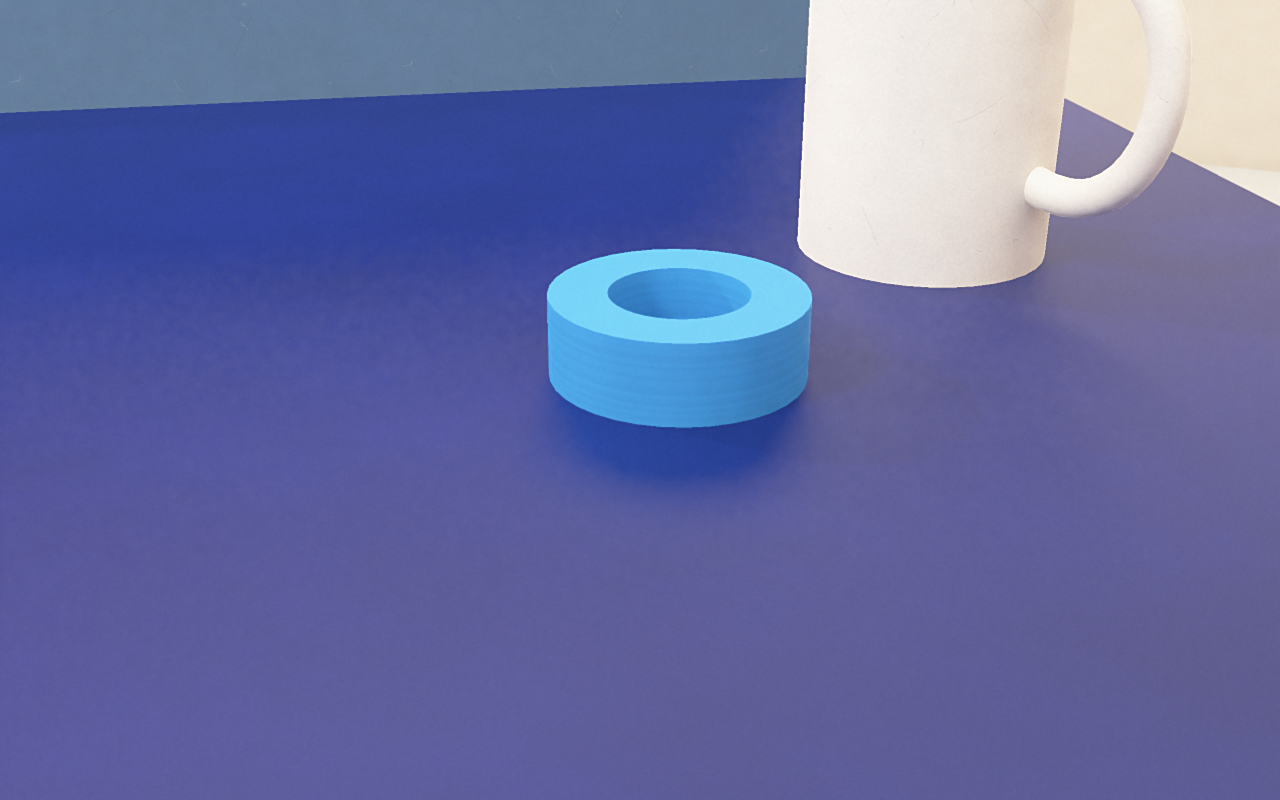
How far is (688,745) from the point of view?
8.54 inches

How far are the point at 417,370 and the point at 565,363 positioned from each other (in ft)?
0.13

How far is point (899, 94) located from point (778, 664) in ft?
0.60

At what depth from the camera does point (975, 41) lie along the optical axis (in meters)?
0.36

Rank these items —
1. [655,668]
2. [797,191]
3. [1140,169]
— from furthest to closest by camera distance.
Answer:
[797,191]
[1140,169]
[655,668]

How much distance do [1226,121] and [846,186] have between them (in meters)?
3.29

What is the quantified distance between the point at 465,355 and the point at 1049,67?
0.535 ft

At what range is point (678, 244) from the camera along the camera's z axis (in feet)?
1.38

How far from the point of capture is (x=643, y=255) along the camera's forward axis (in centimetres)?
35.3

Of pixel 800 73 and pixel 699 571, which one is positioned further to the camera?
pixel 800 73

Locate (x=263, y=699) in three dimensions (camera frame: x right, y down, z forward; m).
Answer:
(-0.057, 0.045, 0.226)

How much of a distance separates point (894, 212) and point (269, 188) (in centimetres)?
19.9

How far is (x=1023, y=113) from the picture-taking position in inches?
14.75

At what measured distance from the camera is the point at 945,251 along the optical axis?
38.5cm

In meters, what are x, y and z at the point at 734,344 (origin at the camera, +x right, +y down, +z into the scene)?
(0.019, -0.011, 0.307)

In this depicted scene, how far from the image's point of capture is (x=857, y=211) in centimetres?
38.9

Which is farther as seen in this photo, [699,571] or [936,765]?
[699,571]

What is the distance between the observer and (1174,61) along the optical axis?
0.35 metres

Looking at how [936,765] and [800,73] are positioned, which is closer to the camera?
[936,765]

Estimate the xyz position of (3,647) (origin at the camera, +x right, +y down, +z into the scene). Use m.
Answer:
(-0.102, 0.039, 0.239)

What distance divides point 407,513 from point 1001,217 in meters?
0.18

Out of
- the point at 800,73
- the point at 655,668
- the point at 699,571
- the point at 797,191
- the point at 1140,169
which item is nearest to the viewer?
the point at 655,668

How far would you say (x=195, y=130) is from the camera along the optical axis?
52.8 centimetres
